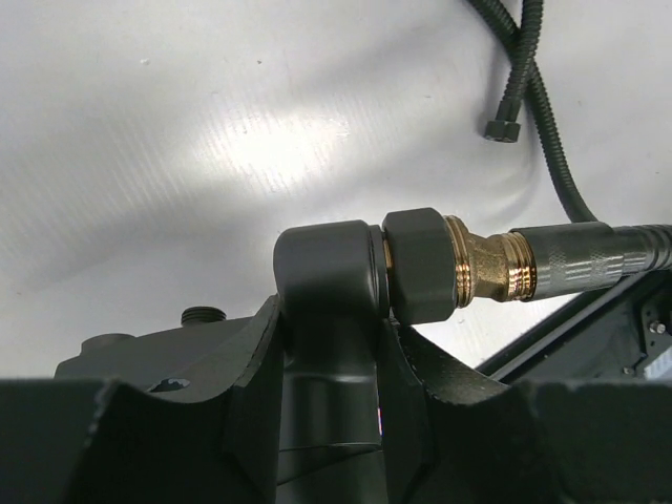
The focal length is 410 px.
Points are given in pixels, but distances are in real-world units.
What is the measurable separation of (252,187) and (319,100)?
0.225 ft

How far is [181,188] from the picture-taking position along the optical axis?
0.774ft

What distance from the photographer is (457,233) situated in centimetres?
12.2

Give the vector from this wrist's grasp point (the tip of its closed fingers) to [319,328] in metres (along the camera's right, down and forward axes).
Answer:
(-0.004, 0.004, -0.026)

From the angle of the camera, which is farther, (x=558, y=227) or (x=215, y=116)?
(x=215, y=116)

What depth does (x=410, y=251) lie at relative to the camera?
0.387ft

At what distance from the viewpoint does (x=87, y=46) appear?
0.20 metres

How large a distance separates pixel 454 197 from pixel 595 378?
269mm

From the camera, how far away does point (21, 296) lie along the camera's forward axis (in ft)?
0.71

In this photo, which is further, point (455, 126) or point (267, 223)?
point (455, 126)

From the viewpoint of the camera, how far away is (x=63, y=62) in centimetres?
20.2

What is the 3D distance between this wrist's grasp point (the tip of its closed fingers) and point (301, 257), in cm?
3.6

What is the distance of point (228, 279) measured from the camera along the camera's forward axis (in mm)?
258

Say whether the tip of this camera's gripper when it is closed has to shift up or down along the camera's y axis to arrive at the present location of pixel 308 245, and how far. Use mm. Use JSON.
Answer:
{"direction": "up", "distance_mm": 21}

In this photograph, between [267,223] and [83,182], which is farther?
[267,223]

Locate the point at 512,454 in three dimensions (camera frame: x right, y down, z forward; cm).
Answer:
(1.8, 2.0, 4.2)

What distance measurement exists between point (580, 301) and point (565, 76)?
20.8 cm

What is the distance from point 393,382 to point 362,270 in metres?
0.03

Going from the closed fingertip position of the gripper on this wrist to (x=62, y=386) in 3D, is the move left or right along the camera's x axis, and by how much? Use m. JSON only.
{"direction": "left", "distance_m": 0.021}

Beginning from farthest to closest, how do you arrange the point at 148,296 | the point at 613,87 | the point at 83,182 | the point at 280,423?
the point at 613,87 > the point at 148,296 > the point at 83,182 > the point at 280,423

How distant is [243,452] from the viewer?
7.5 centimetres

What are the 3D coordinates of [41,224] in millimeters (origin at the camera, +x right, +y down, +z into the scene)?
(-156, -18, 213)

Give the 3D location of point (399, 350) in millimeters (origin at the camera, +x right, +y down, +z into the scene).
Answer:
(14, 22, 97)

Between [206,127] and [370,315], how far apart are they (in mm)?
168

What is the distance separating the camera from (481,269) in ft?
0.40

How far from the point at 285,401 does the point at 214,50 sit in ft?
0.64

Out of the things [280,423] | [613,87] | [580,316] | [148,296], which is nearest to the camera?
[280,423]
